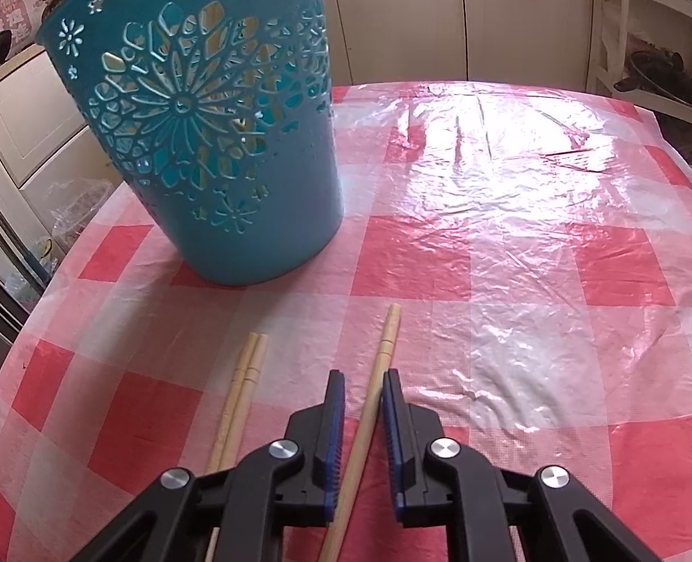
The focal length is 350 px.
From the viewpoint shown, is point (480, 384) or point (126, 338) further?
point (126, 338)

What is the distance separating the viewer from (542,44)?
27.69 inches

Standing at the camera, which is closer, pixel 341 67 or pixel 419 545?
pixel 419 545

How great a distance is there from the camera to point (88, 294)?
201mm

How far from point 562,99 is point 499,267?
238 mm

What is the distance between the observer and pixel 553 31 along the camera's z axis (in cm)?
65.5

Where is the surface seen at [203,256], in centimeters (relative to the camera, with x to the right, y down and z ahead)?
(-7.0, -1.2, 16.3)

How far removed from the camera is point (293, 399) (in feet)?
0.432

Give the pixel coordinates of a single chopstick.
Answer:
(374,388)

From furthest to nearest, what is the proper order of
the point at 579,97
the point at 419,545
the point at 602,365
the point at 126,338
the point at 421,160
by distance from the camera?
the point at 579,97 → the point at 421,160 → the point at 126,338 → the point at 602,365 → the point at 419,545

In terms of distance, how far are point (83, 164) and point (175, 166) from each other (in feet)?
3.801

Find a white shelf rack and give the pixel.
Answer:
[669, 44]

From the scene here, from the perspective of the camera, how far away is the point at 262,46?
3.85 inches

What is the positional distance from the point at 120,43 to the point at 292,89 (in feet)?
0.220

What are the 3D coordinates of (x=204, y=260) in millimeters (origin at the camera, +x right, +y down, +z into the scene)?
(-71, -10, 166)

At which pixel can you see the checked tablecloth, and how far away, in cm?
(566, 268), 14.6 cm

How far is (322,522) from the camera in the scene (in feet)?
0.211

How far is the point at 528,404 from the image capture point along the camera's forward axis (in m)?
0.110

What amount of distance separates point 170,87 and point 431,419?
13.1 centimetres

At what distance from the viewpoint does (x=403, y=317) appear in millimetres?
148
